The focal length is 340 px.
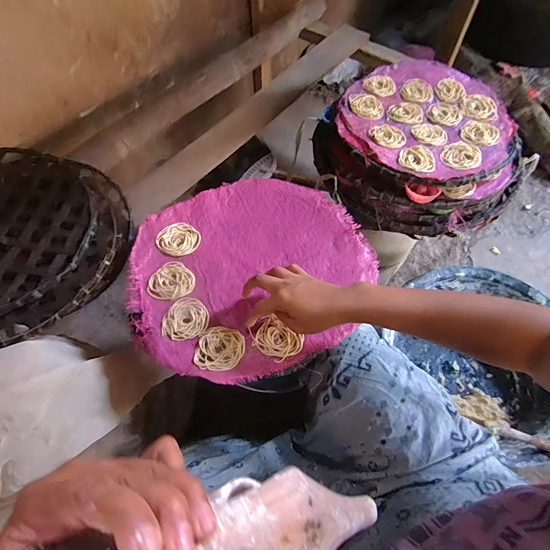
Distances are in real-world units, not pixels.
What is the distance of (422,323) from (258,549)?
0.939 ft

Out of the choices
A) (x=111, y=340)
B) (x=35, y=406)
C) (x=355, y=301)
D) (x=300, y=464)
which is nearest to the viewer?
(x=355, y=301)

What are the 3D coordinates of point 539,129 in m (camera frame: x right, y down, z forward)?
(0.955, -0.522, 1.228)

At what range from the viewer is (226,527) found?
17.5 cm

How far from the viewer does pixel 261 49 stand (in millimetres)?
950

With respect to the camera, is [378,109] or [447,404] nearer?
[447,404]

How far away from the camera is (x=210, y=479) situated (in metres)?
0.452

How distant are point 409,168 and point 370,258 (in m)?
0.203

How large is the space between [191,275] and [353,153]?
394 millimetres

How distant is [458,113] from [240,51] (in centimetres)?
57.6

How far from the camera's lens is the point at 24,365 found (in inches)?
17.88

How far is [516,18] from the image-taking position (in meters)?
1.258

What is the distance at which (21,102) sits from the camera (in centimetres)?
80.7

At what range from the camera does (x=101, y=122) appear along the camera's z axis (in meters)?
0.979

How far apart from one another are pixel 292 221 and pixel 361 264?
0.147m

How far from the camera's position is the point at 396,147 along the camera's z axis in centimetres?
66.5

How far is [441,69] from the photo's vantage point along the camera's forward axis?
78.2cm

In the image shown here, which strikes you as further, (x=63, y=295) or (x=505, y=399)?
(x=505, y=399)

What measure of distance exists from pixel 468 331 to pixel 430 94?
607 millimetres

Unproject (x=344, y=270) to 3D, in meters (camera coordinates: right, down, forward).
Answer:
(0.111, -0.006, 0.540)

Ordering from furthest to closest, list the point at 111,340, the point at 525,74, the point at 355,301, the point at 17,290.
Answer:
the point at 525,74
the point at 111,340
the point at 17,290
the point at 355,301

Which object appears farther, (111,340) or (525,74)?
(525,74)

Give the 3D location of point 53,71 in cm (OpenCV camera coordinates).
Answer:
(-51.8, -47.5, 82.0)
